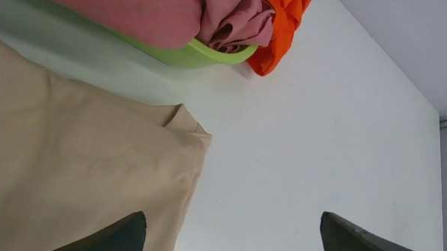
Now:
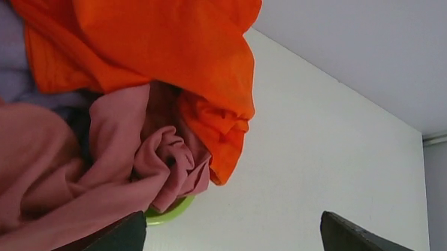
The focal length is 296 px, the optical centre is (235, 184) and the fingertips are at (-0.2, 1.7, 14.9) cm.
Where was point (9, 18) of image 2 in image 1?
out of view
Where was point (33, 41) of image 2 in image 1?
out of view
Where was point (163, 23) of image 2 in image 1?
out of view
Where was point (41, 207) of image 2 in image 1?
out of view
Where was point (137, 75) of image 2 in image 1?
out of view
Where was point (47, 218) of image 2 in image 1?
out of view
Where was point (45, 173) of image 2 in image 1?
out of view
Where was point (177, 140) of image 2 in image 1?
out of view
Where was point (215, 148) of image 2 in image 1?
[278, 7]
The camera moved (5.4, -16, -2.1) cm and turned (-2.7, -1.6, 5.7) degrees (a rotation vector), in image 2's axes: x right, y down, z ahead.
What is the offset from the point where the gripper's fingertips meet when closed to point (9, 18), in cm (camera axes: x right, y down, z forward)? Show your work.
In image 1: out of view, so can't triangulate
Estimated depth ~ 24.8 cm
Right of the camera ~ -19.2 cm
Down from the camera ~ -14.1 cm
From the fingertips = (right, down, depth) - fingertips = (-19.2, -14.1, 24.8) - (-0.2, 1.7, 14.9) = (-19.0, -15.8, 9.9) cm
If I closed now, would that point be between the fingertips? no
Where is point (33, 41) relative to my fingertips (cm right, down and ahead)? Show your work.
In image 1: out of view, so can't triangulate
Estimated depth ~ 25.2 cm
Right of the camera ~ -17.5 cm
Down from the camera ~ -12.3 cm
From the fingertips = (right, down, depth) - fingertips = (-17.5, -12.3, 25.2) - (-0.2, 1.7, 14.9) = (-17.3, -14.0, 10.3) cm
If I closed now, would that point be between the fingertips? no
